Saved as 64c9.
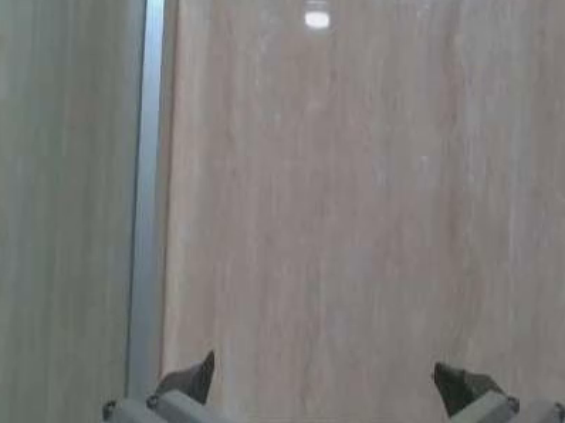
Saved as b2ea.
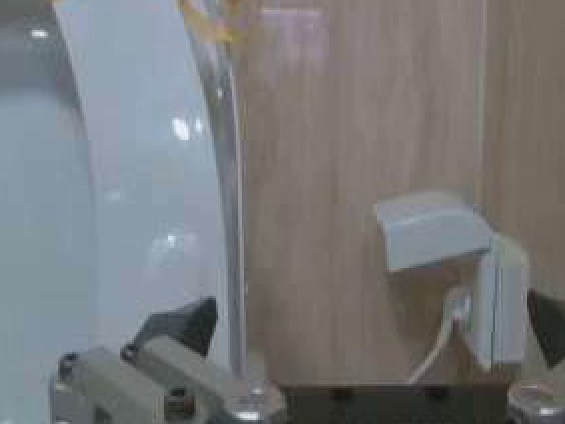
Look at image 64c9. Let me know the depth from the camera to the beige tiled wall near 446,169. It's 569mm away.
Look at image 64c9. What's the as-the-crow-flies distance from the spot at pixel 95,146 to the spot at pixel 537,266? Looks like 549mm.
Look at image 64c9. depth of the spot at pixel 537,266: Around 549mm.
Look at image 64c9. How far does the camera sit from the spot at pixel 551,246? 550mm, roughly.
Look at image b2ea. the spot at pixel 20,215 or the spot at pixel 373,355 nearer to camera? That would be the spot at pixel 20,215.
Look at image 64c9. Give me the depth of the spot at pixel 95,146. I'd say 572mm.
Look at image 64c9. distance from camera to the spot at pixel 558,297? Roughly 543mm.
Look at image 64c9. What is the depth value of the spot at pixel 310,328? About 555mm.
